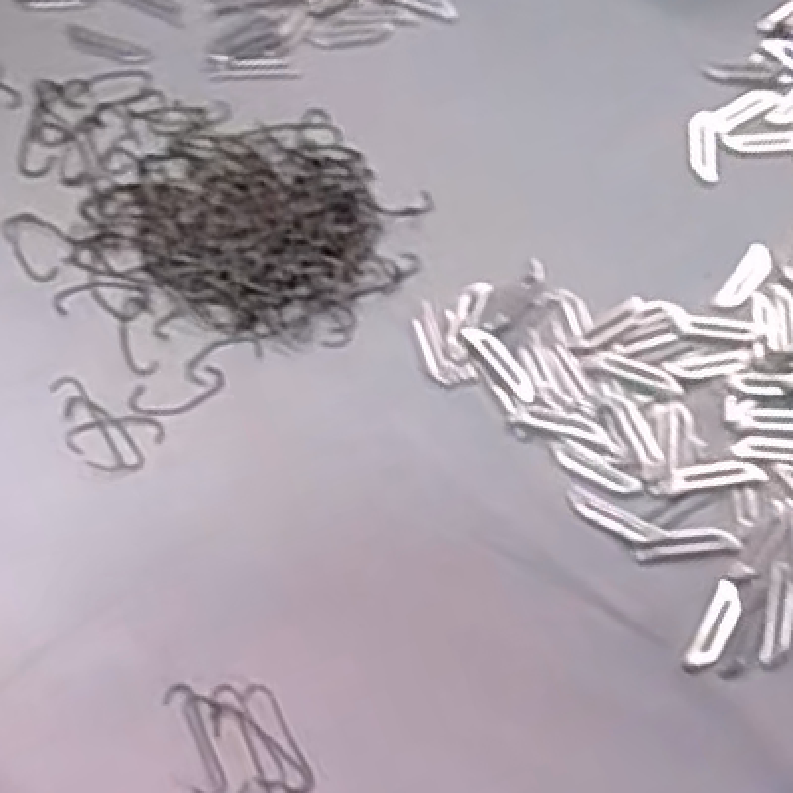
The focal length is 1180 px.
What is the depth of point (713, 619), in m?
0.448
